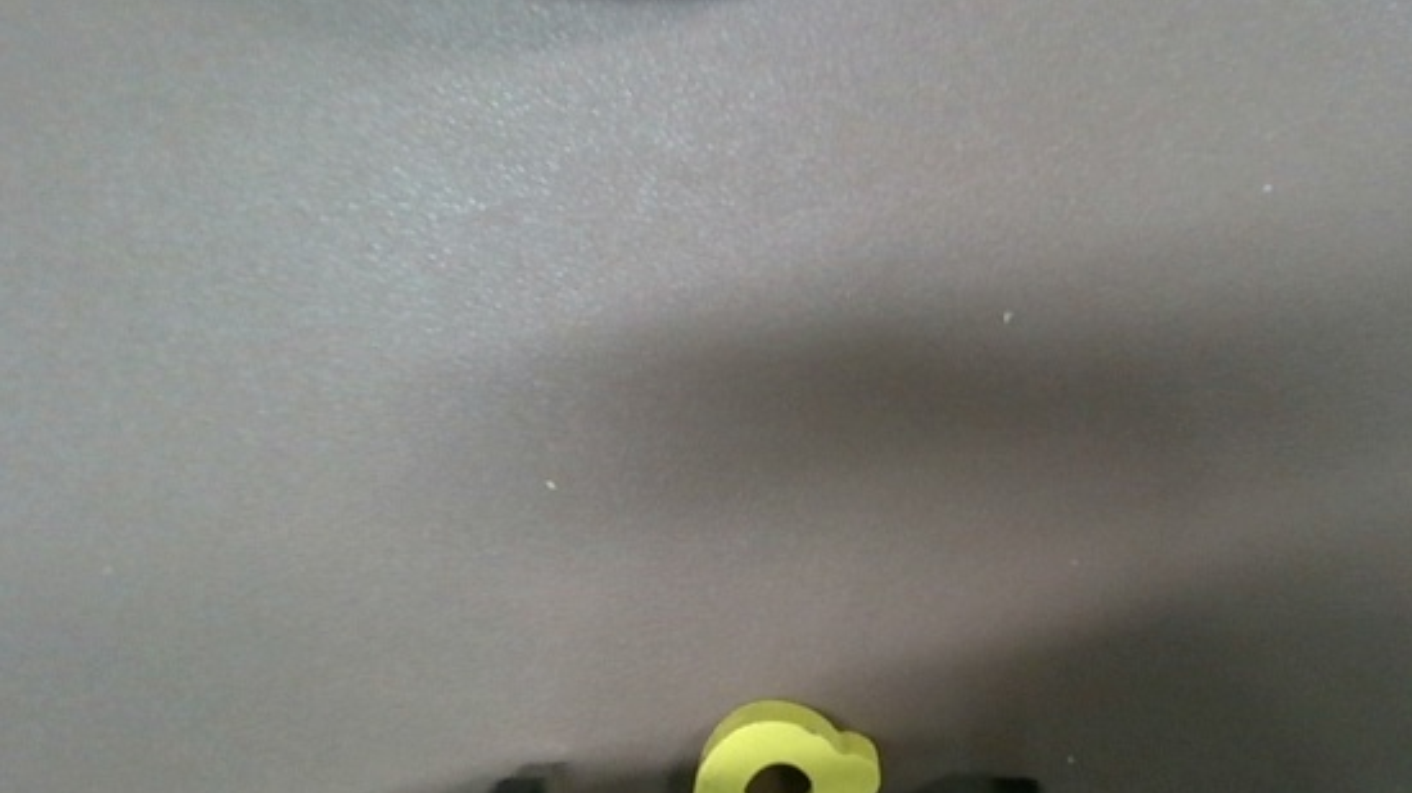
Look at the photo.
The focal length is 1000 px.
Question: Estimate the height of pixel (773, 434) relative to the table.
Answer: 0.000 meters

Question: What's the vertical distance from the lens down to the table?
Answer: 0.145 meters

